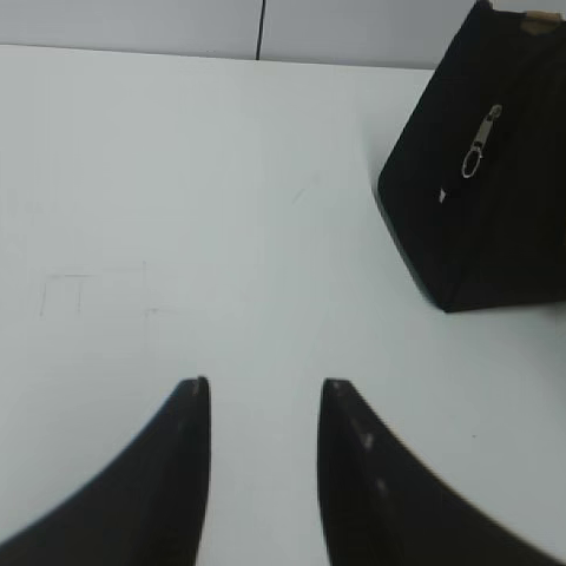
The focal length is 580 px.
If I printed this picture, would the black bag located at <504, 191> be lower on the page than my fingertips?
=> No.
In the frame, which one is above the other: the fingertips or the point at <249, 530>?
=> The fingertips.
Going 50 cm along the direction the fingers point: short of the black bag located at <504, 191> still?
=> No.
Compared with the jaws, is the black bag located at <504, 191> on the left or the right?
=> Right.
